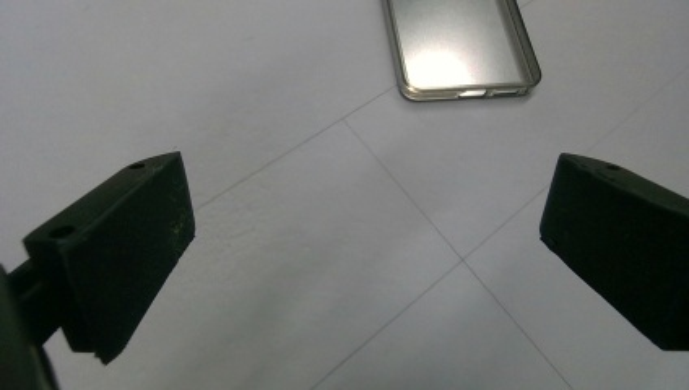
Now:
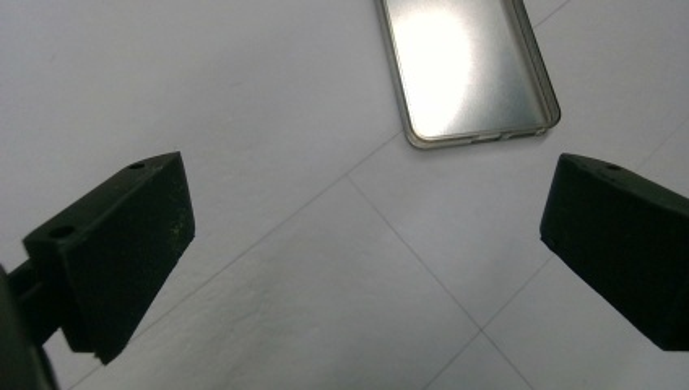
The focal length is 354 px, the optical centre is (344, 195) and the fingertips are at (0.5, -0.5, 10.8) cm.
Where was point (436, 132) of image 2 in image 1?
[427, 84]
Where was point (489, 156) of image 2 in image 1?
[476, 111]
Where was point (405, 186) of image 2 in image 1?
[397, 130]
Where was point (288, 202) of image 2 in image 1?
[288, 138]
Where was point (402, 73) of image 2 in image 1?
[398, 33]
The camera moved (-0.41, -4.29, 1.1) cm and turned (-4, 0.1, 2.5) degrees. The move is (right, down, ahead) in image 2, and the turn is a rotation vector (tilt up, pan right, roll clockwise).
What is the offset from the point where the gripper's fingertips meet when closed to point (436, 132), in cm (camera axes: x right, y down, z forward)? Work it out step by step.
In image 1: (427, 84)
Lens distortion: small
With the camera's turn undone = (427, 84) rotated by (4, -0.1, -2.5) degrees = (423, 53)
Shift in y = 53 - 132 = -79 px
Pixels from centre = 53 - 195 = -142 px
Depth = (focal length · move down - pixels from centre · move ahead) / shift = (354 · (-4.29) - (-142) · 1.1) / (-79) = (-1518.66 - (-156.2)) / (-79) = -1362.46 / (-79) = 17.2 cm
Right of the camera = (x - centre x) · depth / focal length = (436 - 344) · 17.2 / 354 = 4.5 cm
Down from the camera = (y - centre y) · depth / focal length = (132 - 195) · 17.2 / 354 = -3.1 cm
From the fingertips = (right, down, depth) - fingertips = (4.5, -3.1, 17.2) - (0.5, -0.5, 10.8) = (4.0, -2.6, 6.4) cm
Would the fingertips close on that exact spot? no
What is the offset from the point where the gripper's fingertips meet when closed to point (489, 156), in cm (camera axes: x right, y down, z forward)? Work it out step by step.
In image 1: (476, 111)
Lens distortion: small
With the camera's turn undone = (476, 111) rotated by (4, -0.1, -2.5) degrees = (474, 79)
Shift in y = 79 - 156 = -77 px
Pixels from centre = 79 - 195 = -116 px
Depth = (focal length · move down - pixels from centre · move ahead) / shift = (354 · (-4.29) - (-116) · 1.1) / (-77) = (-1518.66 - (-127.6)) / (-77) = -1391.06 / (-77) = 18.1 cm
Right of the camera = (x - centre x) · depth / focal length = (489 - 344) · 18.1 / 354 = 7.4 cm
Down from the camera = (y - centre y) · depth / focal length = (156 - 195) · 18.1 / 354 = -2.0 cm
From the fingertips = (right, down, depth) - fingertips = (7.4, -2.0, 18.1) - (0.5, -0.5, 10.8) = (6.9, -1.5, 7.3) cm
Would the fingertips close on that exact spot? no
